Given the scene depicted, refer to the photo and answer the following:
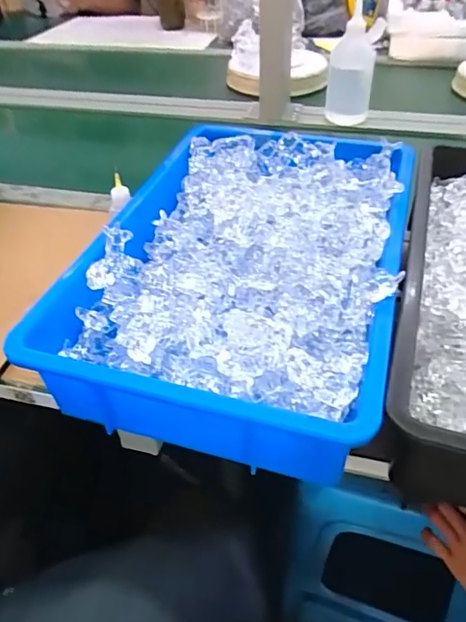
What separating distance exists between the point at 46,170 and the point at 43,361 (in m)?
0.889

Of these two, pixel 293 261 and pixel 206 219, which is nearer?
pixel 293 261

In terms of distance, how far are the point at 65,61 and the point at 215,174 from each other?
110.0 cm

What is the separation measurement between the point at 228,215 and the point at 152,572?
0.377m

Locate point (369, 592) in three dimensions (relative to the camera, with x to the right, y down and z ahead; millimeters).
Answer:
(230, 472, 855)

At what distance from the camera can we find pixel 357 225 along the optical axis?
18.36 inches

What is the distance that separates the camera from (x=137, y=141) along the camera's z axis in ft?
3.322

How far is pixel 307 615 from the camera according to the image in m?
0.886

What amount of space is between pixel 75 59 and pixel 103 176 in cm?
53.0

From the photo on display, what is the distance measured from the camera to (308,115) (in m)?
0.925

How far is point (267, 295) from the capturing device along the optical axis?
0.455 meters

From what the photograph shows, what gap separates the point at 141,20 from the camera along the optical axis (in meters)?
1.599

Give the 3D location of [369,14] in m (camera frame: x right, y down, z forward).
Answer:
(0.340, -0.738, 1.221)

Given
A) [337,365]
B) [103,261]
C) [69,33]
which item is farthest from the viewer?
[69,33]

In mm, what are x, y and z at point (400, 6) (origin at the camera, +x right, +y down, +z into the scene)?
(379, -692, 1112)

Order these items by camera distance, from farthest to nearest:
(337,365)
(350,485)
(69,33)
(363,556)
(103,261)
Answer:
(69,33) > (363,556) > (350,485) > (103,261) > (337,365)

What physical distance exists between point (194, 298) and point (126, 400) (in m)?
0.126

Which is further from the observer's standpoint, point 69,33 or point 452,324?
point 69,33

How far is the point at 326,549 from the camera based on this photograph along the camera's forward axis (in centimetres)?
76.8

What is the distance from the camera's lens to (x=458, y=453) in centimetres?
29.9

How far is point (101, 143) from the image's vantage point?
1.048 m

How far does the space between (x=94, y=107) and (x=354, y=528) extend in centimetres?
91.2

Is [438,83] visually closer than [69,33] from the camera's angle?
Yes
